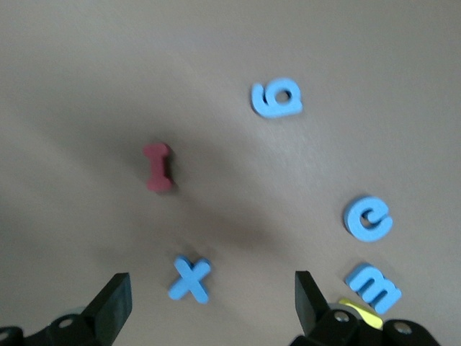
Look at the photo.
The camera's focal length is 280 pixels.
Could you work out the full three-part move from my fingertips to the dark red letter at x=158, y=166 (metres)? Return JSON. Count right and down and forward as positive.
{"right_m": -0.039, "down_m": -0.061, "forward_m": 0.035}
